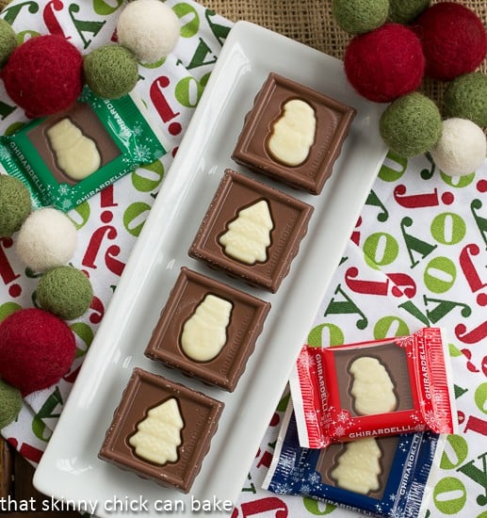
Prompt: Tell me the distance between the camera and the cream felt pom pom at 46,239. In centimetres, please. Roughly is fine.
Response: ~50 cm

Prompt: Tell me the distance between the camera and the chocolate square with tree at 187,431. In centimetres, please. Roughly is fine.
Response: ~51 cm

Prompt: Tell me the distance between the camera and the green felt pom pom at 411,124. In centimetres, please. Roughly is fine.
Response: ~50 cm

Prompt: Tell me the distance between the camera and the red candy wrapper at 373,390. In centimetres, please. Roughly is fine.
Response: ~52 cm

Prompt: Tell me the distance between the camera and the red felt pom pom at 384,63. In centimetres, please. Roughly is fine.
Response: ~49 cm

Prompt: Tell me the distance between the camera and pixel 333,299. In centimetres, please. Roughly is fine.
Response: ~54 cm

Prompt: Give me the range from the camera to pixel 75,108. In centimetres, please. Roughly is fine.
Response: ~53 cm

